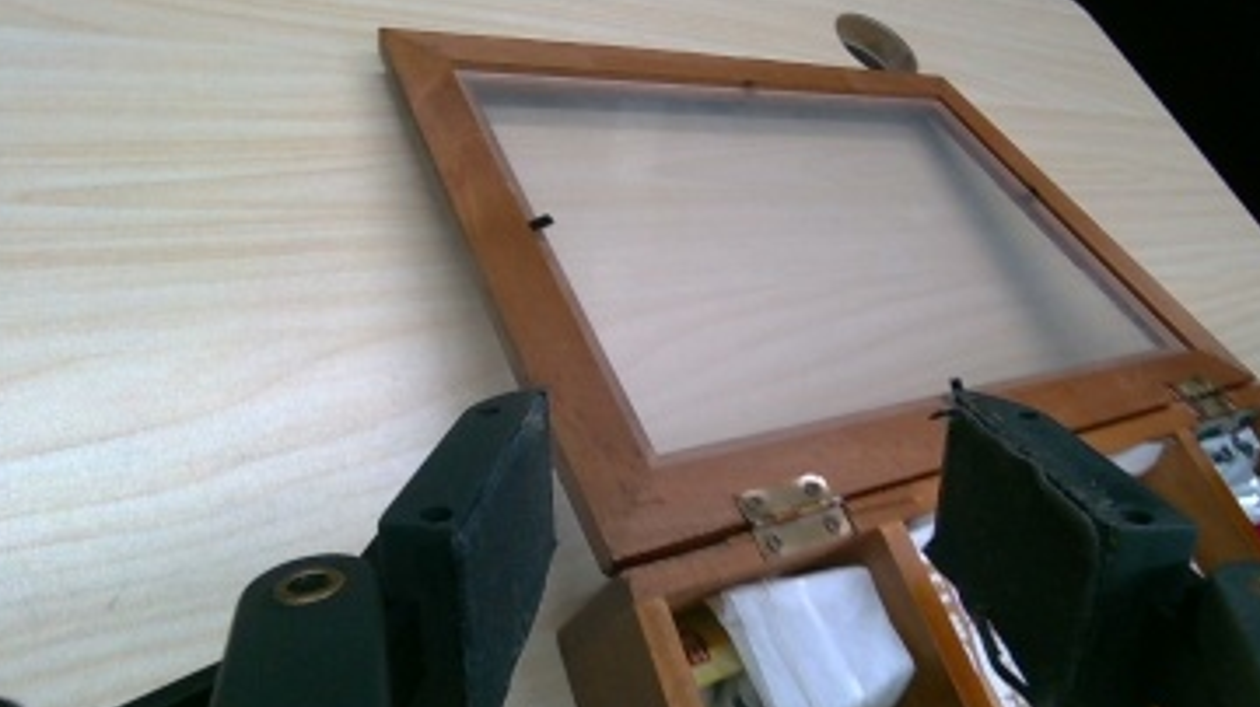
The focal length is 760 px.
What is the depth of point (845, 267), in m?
0.290
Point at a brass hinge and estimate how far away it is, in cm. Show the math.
Pixel: (796, 509)
Edge pixels: (786, 484), (804, 548)
Span in pixels = √((804 - 786)² + (548 - 484)²) = 66 px
Actual span ≈ 1.5 cm
Depth = focal length · actual span / span in pixels = 760 · 1.5 / 66 = 17.3 cm
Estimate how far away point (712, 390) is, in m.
0.236
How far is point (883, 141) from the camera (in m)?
0.346
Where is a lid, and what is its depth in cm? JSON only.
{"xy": [775, 243], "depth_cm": 28.1}
